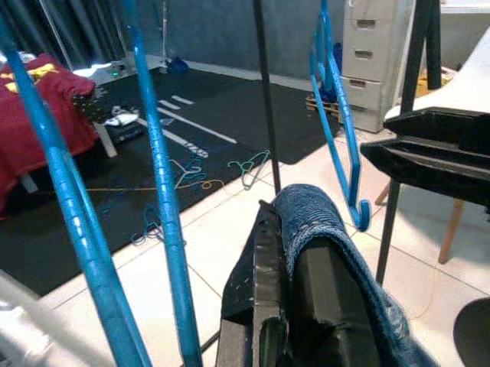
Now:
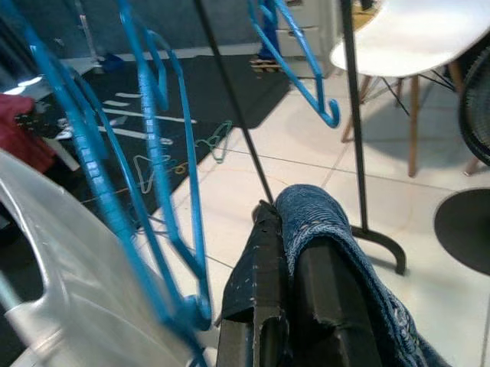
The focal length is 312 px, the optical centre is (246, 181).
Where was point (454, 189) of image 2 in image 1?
[485, 292]
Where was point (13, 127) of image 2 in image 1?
[69, 104]
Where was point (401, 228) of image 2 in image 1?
[415, 317]
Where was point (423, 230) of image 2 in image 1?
[440, 326]
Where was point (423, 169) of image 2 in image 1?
[456, 258]
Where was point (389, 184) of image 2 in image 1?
[414, 264]
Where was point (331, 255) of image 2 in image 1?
on the gripper
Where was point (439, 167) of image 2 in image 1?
[476, 261]
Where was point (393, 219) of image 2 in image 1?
[409, 304]
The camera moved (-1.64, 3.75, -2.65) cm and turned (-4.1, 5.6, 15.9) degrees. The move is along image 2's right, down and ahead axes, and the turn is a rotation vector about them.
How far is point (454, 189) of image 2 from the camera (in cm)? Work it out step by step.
In image 1: (485, 292)
Lens distortion: small
With the camera's turn undone = (485, 292) rotated by (4.1, -5.6, -15.9) degrees = (453, 202)
Parallax in y = 202 - 189 = 13 px
Pixels from centre = 202 - 181 = 21 px
Depth = (focal length × move down - pixels from centre × move ahead) / parallax = (312 × 3.75 - 21 × (-2.65)) / 13 = (1170 - (-55.65)) / 13 = 1225.65 / 13 = 94.3 cm
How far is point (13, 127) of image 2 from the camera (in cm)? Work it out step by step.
In image 1: (69, 104)
Lens distortion: small
With the camera's turn undone = (69, 104) rotated by (4.1, -5.6, -15.9) degrees = (4, 135)
Parallax in x = 4 - 13 = -9 px, too small to triangulate
Estimated depth ≈ 124.1 cm
